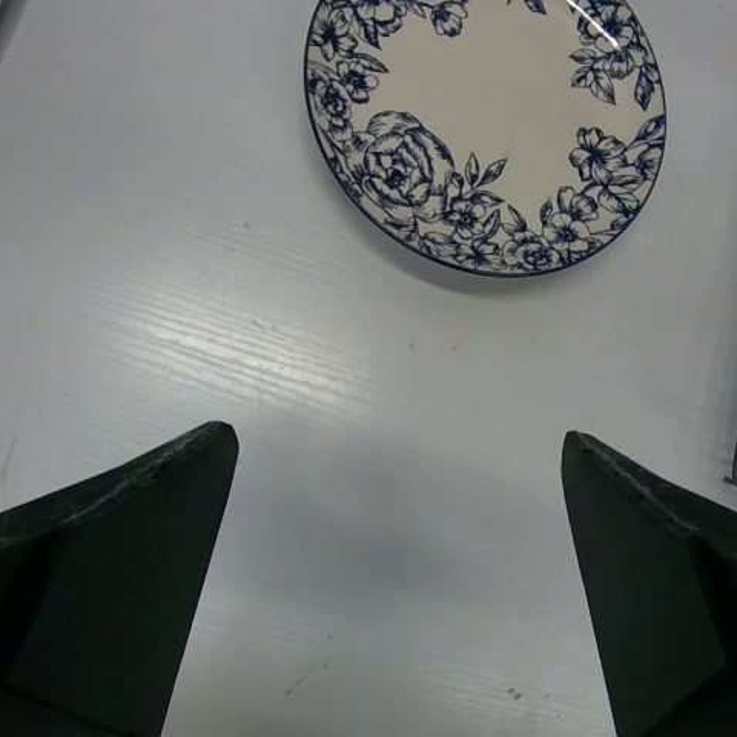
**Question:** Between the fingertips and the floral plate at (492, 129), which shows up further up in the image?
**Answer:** The floral plate at (492, 129).

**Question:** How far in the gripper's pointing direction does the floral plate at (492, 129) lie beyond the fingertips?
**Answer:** Approximately 25.6 centimeters.

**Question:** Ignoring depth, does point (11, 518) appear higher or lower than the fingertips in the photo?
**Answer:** Lower.

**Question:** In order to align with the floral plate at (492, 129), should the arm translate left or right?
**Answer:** Right.

